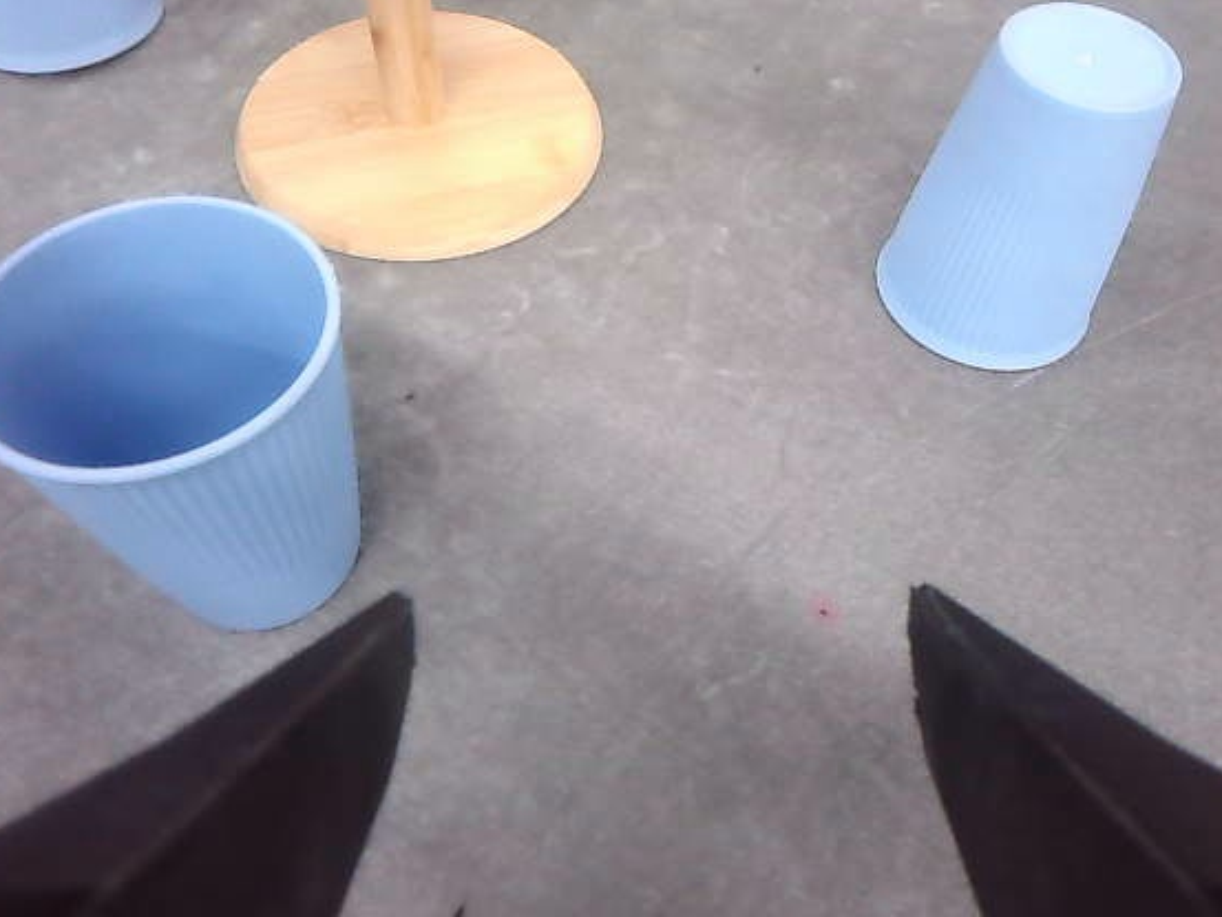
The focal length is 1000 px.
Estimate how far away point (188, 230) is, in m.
0.253
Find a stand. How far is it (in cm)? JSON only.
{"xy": [418, 133], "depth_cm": 41.2}
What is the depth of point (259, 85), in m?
0.430
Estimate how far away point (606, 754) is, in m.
0.281
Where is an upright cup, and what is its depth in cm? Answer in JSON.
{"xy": [169, 412], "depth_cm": 28.8}
